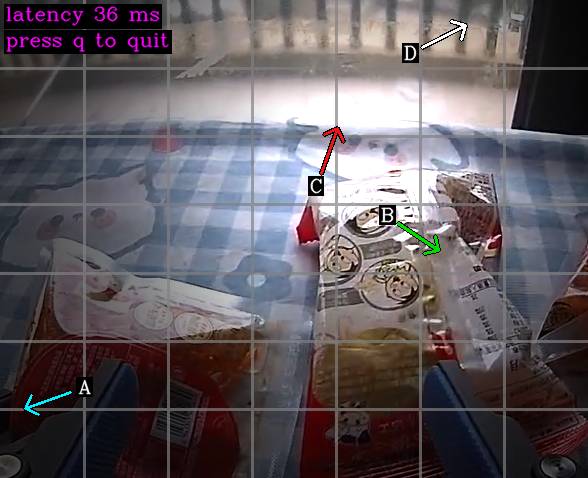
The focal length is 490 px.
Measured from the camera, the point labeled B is 7.1 inches away.
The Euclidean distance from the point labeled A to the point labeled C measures 9.6 inches.
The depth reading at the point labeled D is 17.9 inches.
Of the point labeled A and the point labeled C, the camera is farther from the point labeled C.
